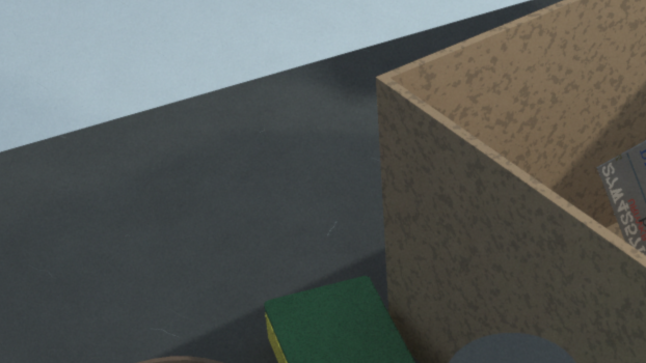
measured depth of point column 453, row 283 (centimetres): 69.5
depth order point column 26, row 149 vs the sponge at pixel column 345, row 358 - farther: point column 26, row 149
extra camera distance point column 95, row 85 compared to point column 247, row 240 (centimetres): 133.2
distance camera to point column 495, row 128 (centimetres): 74.3
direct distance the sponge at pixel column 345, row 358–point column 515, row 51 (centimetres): 18.3
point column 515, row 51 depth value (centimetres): 72.4
